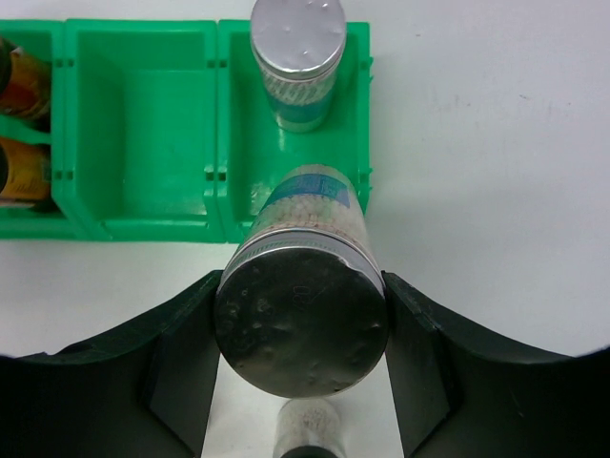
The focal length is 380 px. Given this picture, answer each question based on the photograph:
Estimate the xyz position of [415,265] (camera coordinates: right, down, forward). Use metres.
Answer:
(0.113, 0.038, 0.373)

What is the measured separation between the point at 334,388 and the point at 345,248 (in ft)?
0.156

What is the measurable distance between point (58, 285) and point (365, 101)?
1.130 ft

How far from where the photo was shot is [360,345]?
4.65 inches

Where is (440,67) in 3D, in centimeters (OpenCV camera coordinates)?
(13.8, -15.9, 37.0)

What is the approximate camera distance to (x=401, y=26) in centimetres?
36.9

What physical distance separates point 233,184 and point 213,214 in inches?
1.15

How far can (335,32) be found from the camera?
21.9 centimetres

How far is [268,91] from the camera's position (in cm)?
27.1

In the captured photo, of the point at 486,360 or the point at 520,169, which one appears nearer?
the point at 486,360

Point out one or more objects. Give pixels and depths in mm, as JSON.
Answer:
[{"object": "bluish label", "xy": [325, 186], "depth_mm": 171}]

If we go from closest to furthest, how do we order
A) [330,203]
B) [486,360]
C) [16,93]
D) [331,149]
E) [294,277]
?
[486,360]
[294,277]
[330,203]
[16,93]
[331,149]

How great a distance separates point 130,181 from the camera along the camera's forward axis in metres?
0.369

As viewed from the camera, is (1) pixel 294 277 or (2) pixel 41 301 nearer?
(1) pixel 294 277

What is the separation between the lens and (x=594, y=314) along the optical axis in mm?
373

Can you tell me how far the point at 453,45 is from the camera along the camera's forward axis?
1.211 ft

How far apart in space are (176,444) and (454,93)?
38.1 centimetres

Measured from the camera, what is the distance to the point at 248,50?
317 mm
